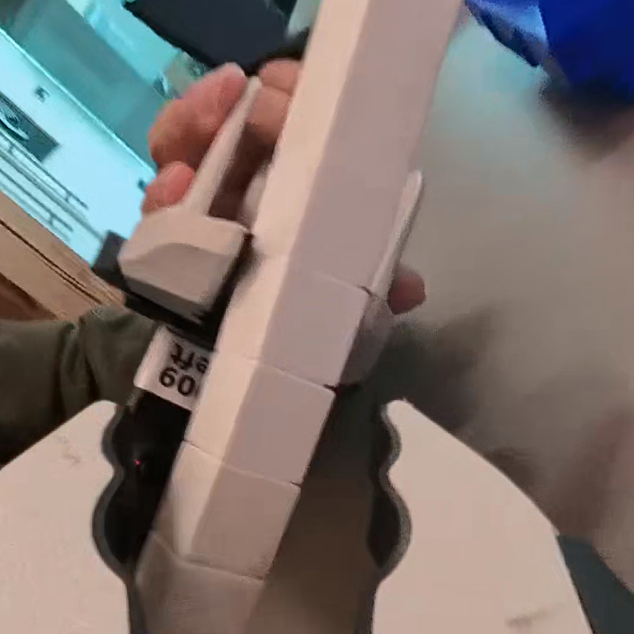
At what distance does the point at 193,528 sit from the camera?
108 millimetres

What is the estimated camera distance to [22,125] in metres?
4.79

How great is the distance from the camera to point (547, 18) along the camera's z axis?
0.30 m

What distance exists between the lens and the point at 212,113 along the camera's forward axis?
0.21 m

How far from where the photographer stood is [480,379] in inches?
10.41

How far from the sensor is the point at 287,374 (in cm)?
11.7

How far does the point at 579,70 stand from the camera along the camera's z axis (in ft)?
1.04
